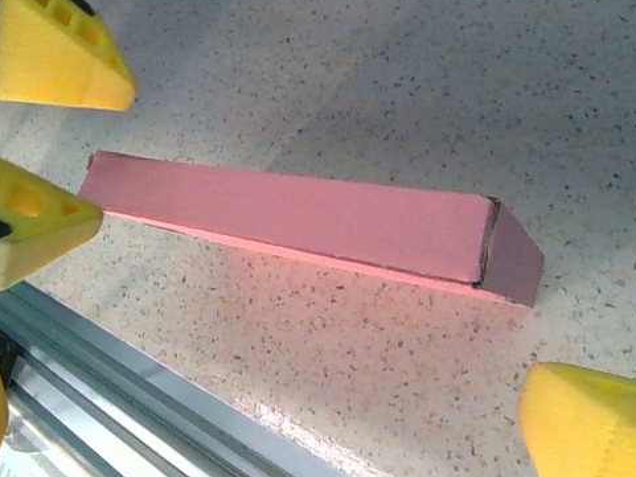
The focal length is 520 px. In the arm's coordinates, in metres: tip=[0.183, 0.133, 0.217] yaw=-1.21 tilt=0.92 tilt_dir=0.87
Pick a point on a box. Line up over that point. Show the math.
Box: at (304, 217)
Spot straight below the gripper: (485, 371)
Offset right in the image ~ -0.030 m
Offset up in the image ~ 0.055 m
Image right, in the arm's axes = (cos(yaw), sin(yaw)) = (cos(-1.21), sin(-1.21)) = (0.353, -0.936)
Image up, in the arm's axes = (-sin(yaw), cos(yaw)) = (0.936, 0.353)
Move = offset right * image right + offset up * image up = -0.030 * (0.353, -0.936) + 0.055 * (0.936, 0.353) = (0.041, 0.047) m
Target = tip + move = (0.183, 0.133) + (0.041, 0.047) = (0.224, 0.180) m
Length of the move = sqrt(0.041**2 + 0.047**2) = 0.062 m
Lined up before the move (within 0.02 m)? 0.062 >= 0.02, so no
